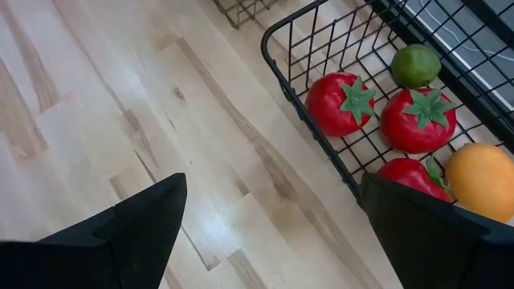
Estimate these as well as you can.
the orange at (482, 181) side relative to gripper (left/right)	right
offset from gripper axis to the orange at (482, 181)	20 cm to the right and 6 cm down
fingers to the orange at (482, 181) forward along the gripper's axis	12 cm
